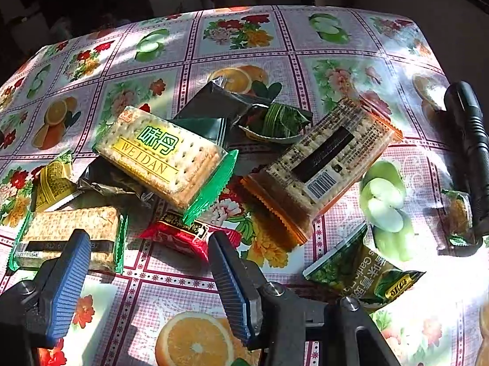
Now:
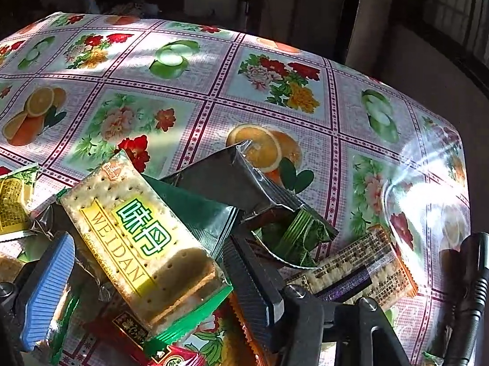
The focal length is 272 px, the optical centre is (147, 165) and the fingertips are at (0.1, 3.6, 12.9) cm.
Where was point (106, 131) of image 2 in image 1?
[116, 112]
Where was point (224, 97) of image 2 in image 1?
[197, 57]
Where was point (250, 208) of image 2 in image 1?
[234, 114]
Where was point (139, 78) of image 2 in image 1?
[129, 68]
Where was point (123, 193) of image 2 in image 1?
[138, 126]
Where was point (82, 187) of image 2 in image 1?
[109, 134]
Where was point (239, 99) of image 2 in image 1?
[209, 55]
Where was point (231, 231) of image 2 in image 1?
[225, 134]
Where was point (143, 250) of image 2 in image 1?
[162, 152]
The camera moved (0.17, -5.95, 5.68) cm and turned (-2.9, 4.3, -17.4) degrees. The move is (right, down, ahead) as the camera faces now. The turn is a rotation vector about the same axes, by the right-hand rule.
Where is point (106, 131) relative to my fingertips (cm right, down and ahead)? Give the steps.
Match in image 1: (116, 112)
Lens distortion: small
Corrected for the turn = (116, 112) rotated by (2.9, -4.3, 17.4) degrees = (115, 87)
Shift in y = 87 - 131 = -44 px
Pixels from centre = 87 - 165 = -78 px
Depth = (focal length · move down - pixels from centre · move ahead) / shift = (272 · (-5.95) - (-78) · 5.68) / (-44) = (-1618.4 - (-443.04)) / (-44) = -1175.36 / (-44) = 26.7 cm
Right of the camera = (x - centre x) · depth / focal length = (106 - 147) · 26.7 / 272 = -4.0 cm
Down from the camera = (y - centre y) · depth / focal length = (131 - 165) · 26.7 / 272 = -3.3 cm
From the fingertips = (right, down, depth) - fingertips = (-4.0, -3.3, 26.7) - (0.1, 3.6, 12.9) = (-4.1, -6.9, 13.8) cm
Is that point where the fingertips would close? no
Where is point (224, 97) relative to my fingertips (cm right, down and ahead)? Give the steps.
Match in image 1: (197, 57)
Lens distortion: too large to triangulate
Estimated depth ≈ 24.9 cm
Right of the camera ≈ 7.4 cm
Down from the camera ≈ -6.6 cm
From the fingertips = (right, down, depth) - fingertips = (7.4, -6.6, 24.9) - (0.1, 3.6, 12.9) = (7.3, -10.2, 12.0) cm
Is that point where the fingertips would close? no
